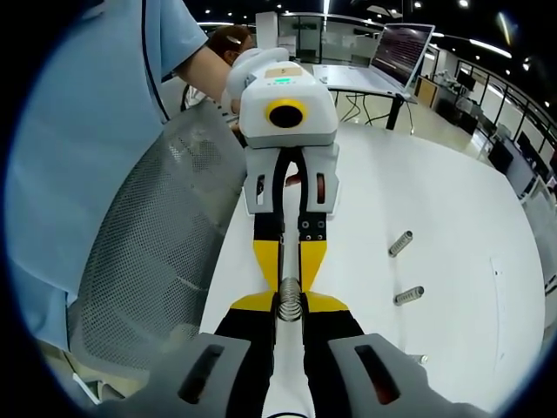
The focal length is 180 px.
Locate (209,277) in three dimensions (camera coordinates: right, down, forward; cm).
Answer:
(-12.4, 10.5, 26.8)

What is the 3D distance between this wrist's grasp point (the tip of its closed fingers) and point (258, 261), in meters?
0.04

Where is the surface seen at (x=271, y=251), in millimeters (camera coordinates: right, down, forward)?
(-11, 30, 139)

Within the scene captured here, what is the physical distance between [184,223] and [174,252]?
0.05 meters

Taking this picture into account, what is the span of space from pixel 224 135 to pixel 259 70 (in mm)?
245

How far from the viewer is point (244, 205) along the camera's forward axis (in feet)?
1.04

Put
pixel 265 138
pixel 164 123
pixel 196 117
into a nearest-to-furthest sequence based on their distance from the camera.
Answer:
pixel 265 138 → pixel 164 123 → pixel 196 117

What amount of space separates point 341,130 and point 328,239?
356 millimetres

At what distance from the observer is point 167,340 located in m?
0.16

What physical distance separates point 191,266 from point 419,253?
36.4cm

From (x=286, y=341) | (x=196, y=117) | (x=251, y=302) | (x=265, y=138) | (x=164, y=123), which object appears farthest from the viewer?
(x=196, y=117)

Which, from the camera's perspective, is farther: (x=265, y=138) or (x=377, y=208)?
(x=377, y=208)

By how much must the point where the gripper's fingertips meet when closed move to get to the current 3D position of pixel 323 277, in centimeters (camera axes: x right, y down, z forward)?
(4.7, 2.7, 11.1)

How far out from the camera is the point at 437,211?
0.29 meters

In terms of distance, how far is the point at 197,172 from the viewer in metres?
0.28

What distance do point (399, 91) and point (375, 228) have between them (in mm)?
393

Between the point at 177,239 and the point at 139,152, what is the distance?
13.1 centimetres

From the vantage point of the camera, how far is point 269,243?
0.14 meters

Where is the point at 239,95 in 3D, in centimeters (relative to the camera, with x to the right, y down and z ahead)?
(-3.7, -9.4, 12.3)

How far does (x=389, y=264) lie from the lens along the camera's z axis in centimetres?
23.9

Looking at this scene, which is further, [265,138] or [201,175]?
[201,175]

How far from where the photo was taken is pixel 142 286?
0.17 m

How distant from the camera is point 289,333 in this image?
192 millimetres

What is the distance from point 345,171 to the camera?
1.187 ft

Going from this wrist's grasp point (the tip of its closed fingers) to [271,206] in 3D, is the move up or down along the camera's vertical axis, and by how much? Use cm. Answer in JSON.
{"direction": "up", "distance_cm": 6.6}

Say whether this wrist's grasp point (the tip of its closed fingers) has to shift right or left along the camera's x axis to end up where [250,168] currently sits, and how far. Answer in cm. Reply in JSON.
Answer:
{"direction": "left", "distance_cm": 3.5}

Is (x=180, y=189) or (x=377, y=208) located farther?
(x=377, y=208)
